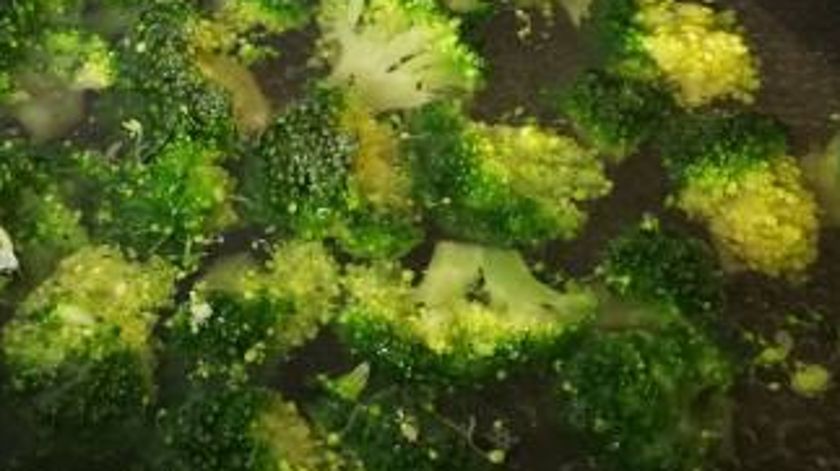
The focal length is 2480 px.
Q: What's the span of the green broccoli at 456,316 along its longest direction? Use mm.
A: 42 millimeters
Q: Camera distance of the green broccoli at 456,316? Use mm.
A: 405 millimeters
